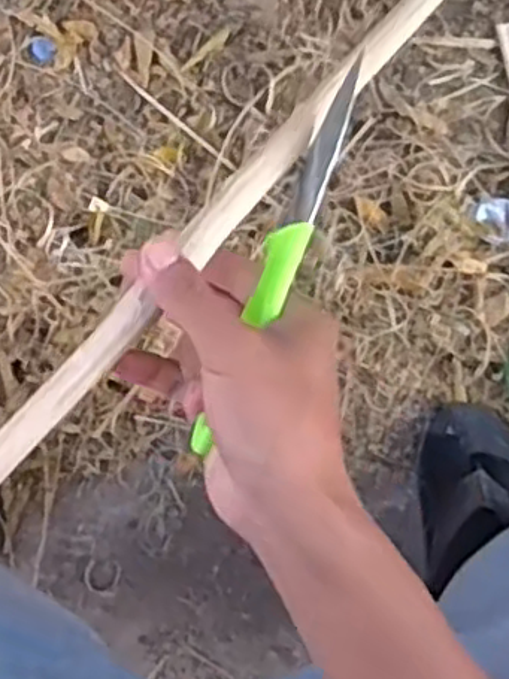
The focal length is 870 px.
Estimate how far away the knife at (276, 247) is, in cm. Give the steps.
Edges: (357, 64), (200, 458)
Real span parallel to the image plane ≈ 19.2 cm
Span in pixels = √((357 - 200)² + (458 - 64)²) = 424 px
Depth = focal length × real span / span in pixels = 870 × 19.2 / 424 = 39.4 cm
